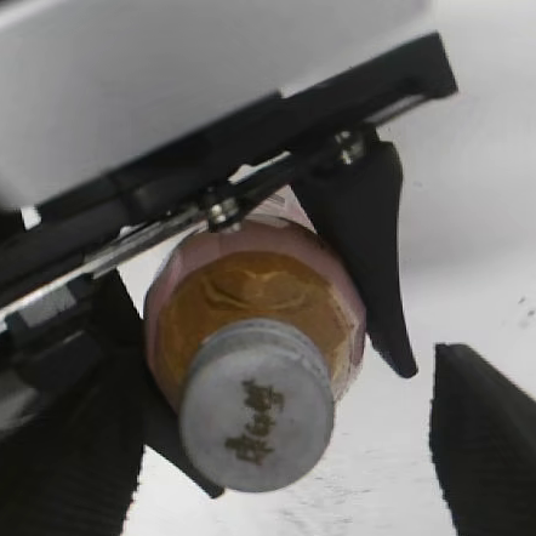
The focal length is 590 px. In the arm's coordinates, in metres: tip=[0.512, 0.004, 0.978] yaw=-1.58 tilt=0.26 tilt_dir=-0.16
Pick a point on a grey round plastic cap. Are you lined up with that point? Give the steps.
Grey round plastic cap: at (255, 420)
Going straight down, the gripper lands at: (291, 393)
Offset right in the image ≈ -0.007 m
Offset up in the image ≈ 0.002 m
Image right, in the arm's axes = (cos(yaw), sin(yaw)) = (cos(-1.58), sin(-1.58)) = (-0.009, -1.000)
Image up, in the arm's axes = (-sin(yaw), cos(yaw)) = (1.000, -0.009)
Move = offset right × image right + offset up × image up = -0.007 × (-0.009, -1.000) + 0.002 × (1.000, -0.009) = (0.002, 0.007) m
Goal = tip + move = (0.512, 0.004) + (0.002, 0.007) = (0.514, 0.011) m
Length of the move = √(0.002² + 0.007²) = 0.007 m
Lined up (within 0.02 m)? 0.007 < 0.02, so yes
